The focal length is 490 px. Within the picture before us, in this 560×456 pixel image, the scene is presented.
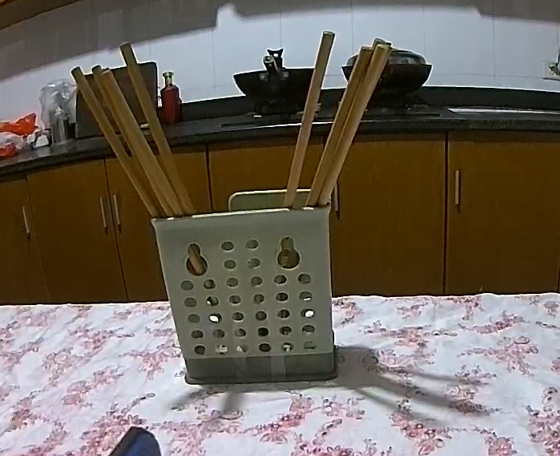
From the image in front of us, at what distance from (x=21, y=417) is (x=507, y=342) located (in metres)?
0.451

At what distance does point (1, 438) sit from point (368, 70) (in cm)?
39.4

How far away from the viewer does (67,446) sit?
0.326 meters

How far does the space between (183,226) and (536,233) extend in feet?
4.763

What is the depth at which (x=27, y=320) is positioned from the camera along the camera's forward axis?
22.37 inches

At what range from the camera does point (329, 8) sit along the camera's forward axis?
76.81 inches

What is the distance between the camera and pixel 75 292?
5.966 feet

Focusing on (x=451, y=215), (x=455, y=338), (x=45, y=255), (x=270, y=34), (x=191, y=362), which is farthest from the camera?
(x=270, y=34)

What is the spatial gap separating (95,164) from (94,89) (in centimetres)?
144.5

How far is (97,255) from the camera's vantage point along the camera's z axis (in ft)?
5.772

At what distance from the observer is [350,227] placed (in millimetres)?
1585

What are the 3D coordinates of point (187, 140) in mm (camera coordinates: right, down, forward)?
(-312, -290, 1597)

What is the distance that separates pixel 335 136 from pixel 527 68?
6.409ft

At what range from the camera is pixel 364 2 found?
75.58 inches

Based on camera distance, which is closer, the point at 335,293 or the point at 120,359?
the point at 120,359

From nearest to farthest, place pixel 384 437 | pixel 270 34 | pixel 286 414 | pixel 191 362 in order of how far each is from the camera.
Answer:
pixel 384 437, pixel 286 414, pixel 191 362, pixel 270 34

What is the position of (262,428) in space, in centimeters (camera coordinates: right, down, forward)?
(-1.5, 14.3, 33.3)

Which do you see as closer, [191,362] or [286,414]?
[286,414]

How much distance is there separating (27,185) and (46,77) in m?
0.801

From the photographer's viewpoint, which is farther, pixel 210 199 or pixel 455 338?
pixel 210 199

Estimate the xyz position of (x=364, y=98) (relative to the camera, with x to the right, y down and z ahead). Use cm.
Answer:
(5.1, -8.2, 30.0)

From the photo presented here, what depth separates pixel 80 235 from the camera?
5.738 ft

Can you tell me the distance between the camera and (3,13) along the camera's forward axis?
1928 mm
